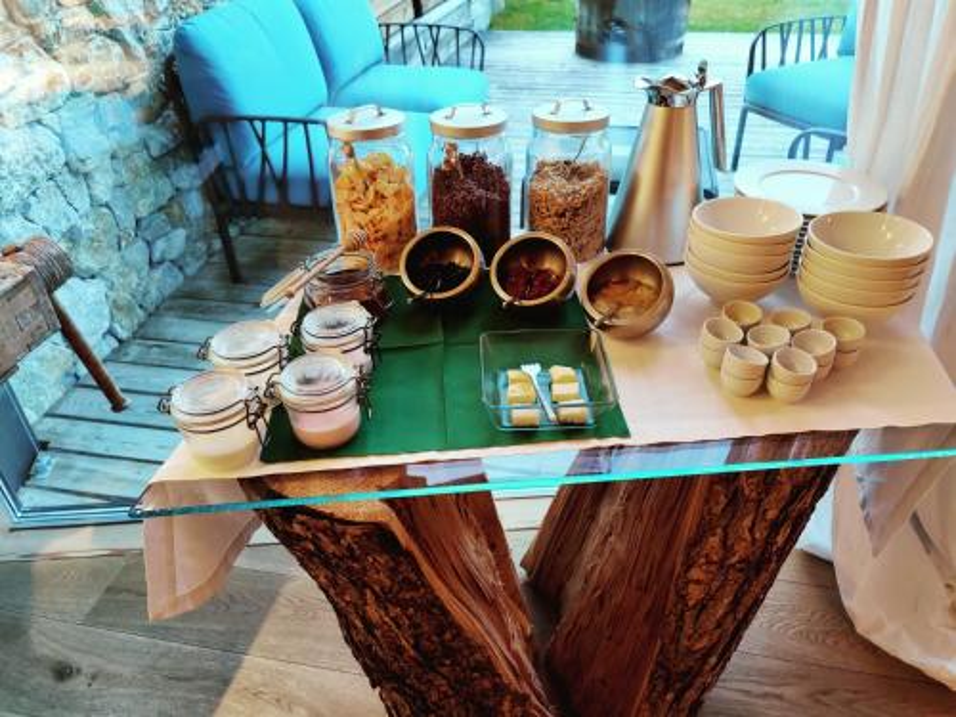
What is the distance between the camera and the gold thermos?
It's about 1.55 m away.
Looking at this photo, what's the depth of the point at (387, 494)?
The point at (387, 494) sits about 1.30 m away.
Estimate the camera's range to the stacked white bowl at (863, 264).
About 1.38 m from the camera.
Between the point at (341, 492) and the point at (677, 100), which is at greater depth?
the point at (677, 100)
How far away from the viewer does the white plate at (811, 186) sit?
It's roughly 1.58 m from the lens.
Next: the point at (14, 123) or the glass canister at (373, 180), which is closer to the camera?
The glass canister at (373, 180) is nearer.
What's the straight distance from the gold thermos at (666, 167) over to the point at (387, 494)?
Around 0.63 m.
